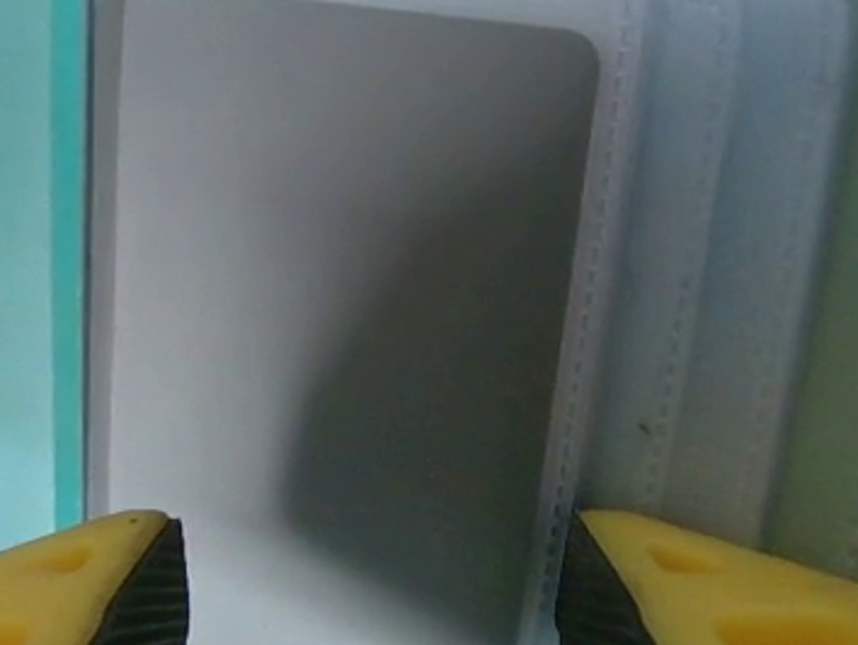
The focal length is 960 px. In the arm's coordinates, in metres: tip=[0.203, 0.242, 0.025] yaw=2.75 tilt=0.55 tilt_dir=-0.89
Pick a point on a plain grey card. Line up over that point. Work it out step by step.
Plain grey card: at (342, 282)
Where the gripper would land: (409, 518)
Gap right in the image ≈ -0.007 m
Gap up in the image ≈ 0.025 m
Image right, in the arm's axes = (cos(yaw), sin(yaw)) = (cos(2.75), sin(2.75)) = (-0.924, 0.382)
Image up, in the arm's axes = (-sin(yaw), cos(yaw)) = (-0.382, -0.924)
Move = gap right · image right + gap up · image up = -0.007 · (-0.924, 0.382) + 0.025 · (-0.382, -0.924) = (-0.003, -0.026) m
New position = tip + move = (0.203, 0.242) + (-0.003, -0.026) = (0.200, 0.216) m
Distance to move = √((-0.003)² + (-0.026)²) = 0.026 m
Already lined up (within 0.02 m)? 0.026 ≥ 0.02, so no
